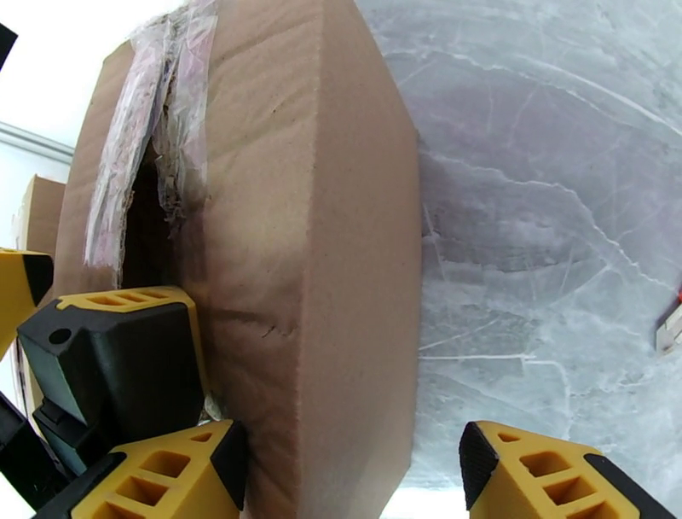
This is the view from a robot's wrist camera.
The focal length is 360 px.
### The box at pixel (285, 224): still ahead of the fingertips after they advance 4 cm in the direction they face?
no

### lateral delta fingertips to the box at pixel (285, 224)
1.8 cm left

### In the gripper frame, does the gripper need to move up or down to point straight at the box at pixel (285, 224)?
up

